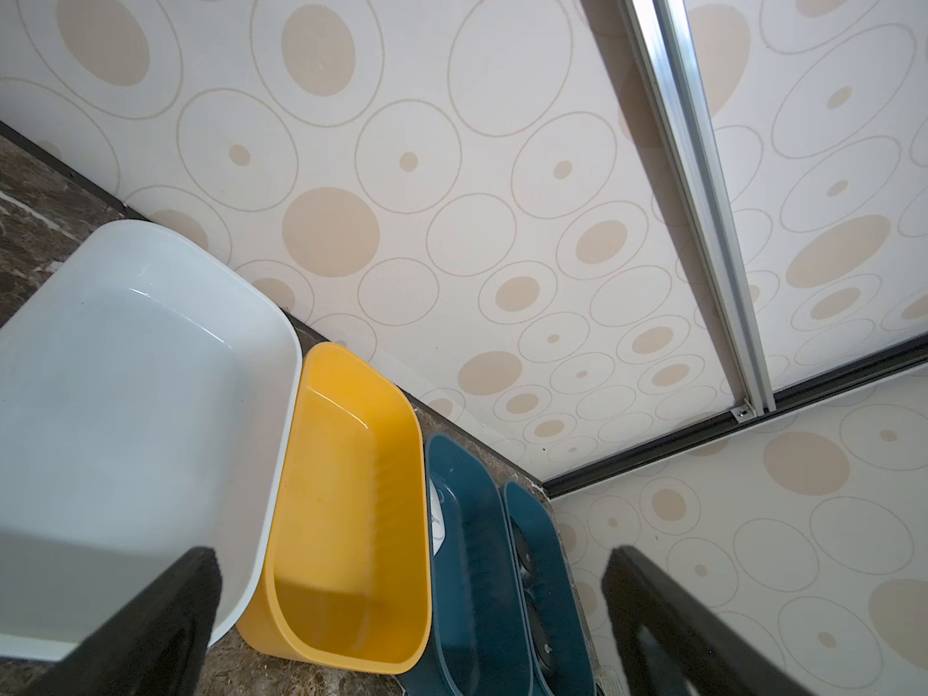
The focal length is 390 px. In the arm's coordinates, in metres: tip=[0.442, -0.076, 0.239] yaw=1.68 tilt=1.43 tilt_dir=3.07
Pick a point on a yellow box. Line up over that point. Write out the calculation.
Yellow box: pixel (341, 602)
Spot straight below the gripper: below the image
Gap right in the image ≈ 0.168 m
Gap up in the image ≈ 0.084 m
Image right, in the arm's axes = (cos(yaw), sin(yaw)) = (cos(1.68), sin(1.68)) = (-0.109, 0.994)
Image up, in the arm's axes = (-sin(yaw), cos(yaw)) = (-0.994, -0.109)
Move = gap right × image right + gap up × image up = 0.168 × (-0.109, 0.994) + 0.084 × (-0.994, -0.109) = (-0.102, 0.158) m
New position = tip + move = (0.442, -0.076) + (-0.102, 0.158) = (0.340, 0.082) m
Distance to move = √((-0.102)² + 0.158²) = 0.188 m
Lined up before moving (within 0.02 m)? 0.188 ≥ 0.02, so no
